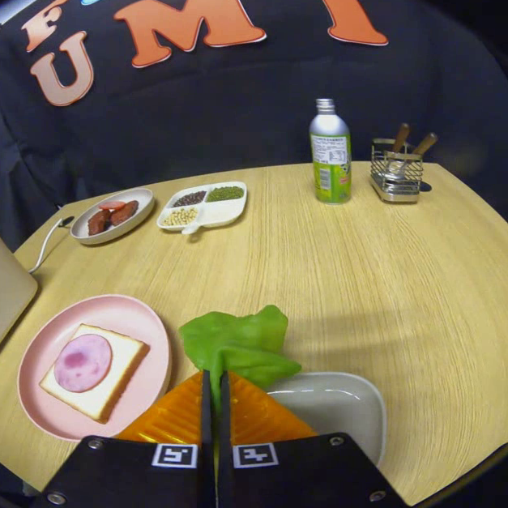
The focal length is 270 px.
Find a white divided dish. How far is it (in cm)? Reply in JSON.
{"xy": [219, 213], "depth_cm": 44.4}
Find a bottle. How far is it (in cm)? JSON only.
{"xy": [330, 132], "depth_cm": 31.2}
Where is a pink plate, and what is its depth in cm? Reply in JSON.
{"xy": [114, 313], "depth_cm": 31.2}
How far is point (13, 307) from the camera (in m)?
0.351
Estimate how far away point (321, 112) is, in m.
0.307
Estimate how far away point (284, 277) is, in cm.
31.2
